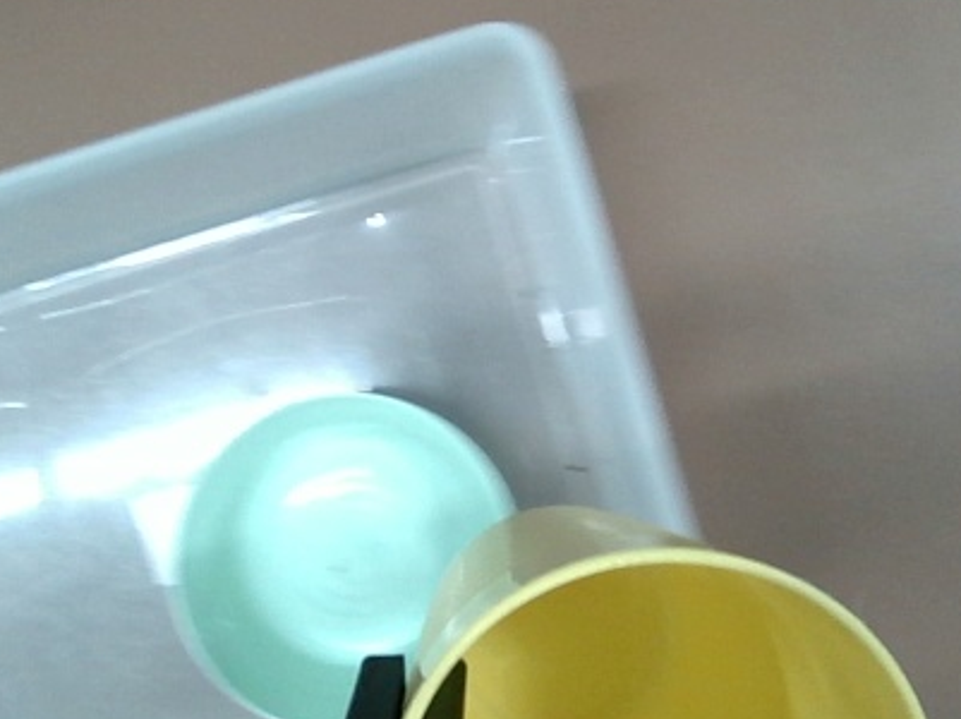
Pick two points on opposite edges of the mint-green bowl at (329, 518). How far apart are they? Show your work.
True size ≈ 12.4 cm
Edge pixels: (219, 680), (419, 408)
Size in the image = √((419 − 219)² + (680 − 408)²) = 338 px
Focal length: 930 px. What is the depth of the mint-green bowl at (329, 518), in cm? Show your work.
Depth = focal length × true size / size in the image = 930 × 12.4 / 338 = 34.1 cm
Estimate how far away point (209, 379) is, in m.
0.36
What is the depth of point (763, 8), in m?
0.37
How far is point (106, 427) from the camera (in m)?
0.36
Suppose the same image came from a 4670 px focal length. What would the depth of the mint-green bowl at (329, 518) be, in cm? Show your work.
Depth = focal length × true size / size in the image = 4670 × 12.4 / 338 = 171.3 cm
